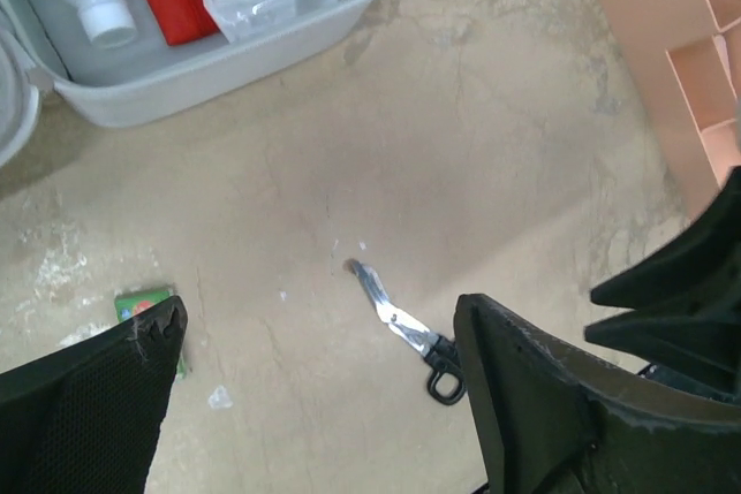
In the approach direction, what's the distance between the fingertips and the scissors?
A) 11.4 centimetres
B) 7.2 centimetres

A

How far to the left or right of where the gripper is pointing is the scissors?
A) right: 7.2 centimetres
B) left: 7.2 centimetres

A

